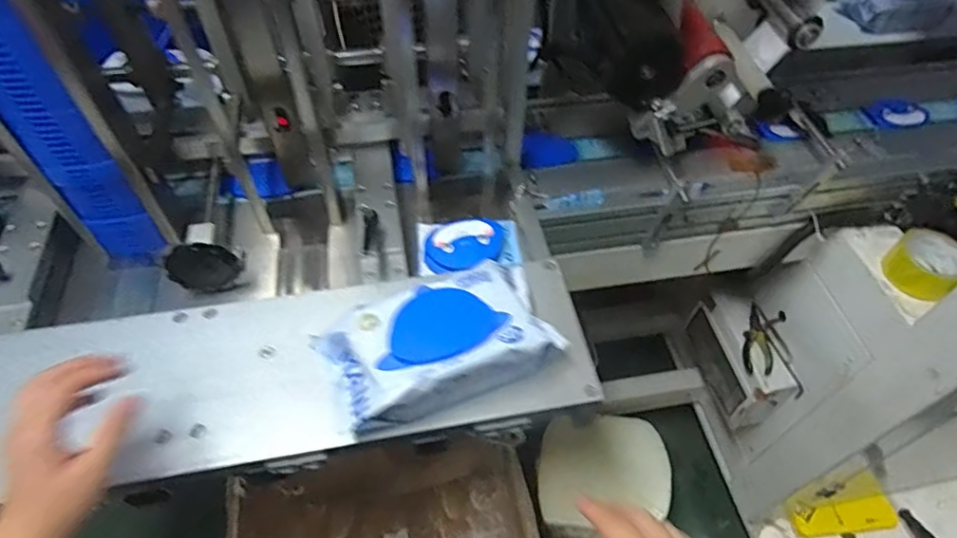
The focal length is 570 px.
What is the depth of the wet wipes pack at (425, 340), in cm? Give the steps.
Edges: (341, 409), (551, 325)
Physical size parallel to the image plane ≈ 21.7 cm
Apparent size = √((551 - 341)² + (409 - 325)²) = 226 px
Depth = focal length · physical size / apparent size = 570 · 21.7 / 226 = 54.7 cm
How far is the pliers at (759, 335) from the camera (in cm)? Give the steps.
Edges: (755, 303), (751, 376)
Physical size parallel to the image plane ≈ 14.2 cm
Apparent size = √((755 - 751)² + (376 - 303)²) = 73 px
Depth = focal length · physical size / apparent size = 570 · 14.2 / 73 = 110.9 cm
